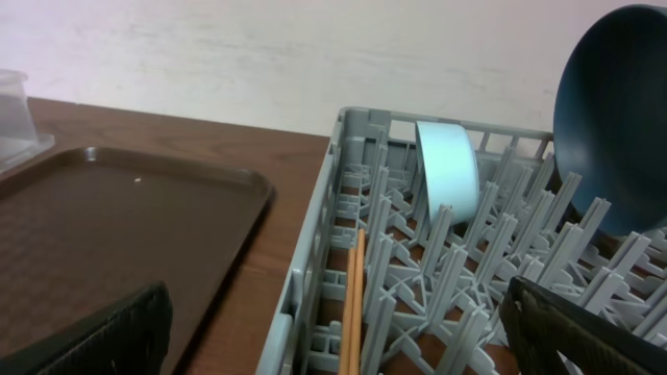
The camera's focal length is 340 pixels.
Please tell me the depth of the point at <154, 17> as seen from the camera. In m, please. around 0.545 m
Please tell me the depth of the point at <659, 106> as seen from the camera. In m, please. around 0.308 m
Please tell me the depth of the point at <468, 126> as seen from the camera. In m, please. around 0.461 m
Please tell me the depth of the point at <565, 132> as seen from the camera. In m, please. around 0.395 m
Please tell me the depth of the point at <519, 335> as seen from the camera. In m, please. around 0.084 m
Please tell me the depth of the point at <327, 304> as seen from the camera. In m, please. around 0.296 m
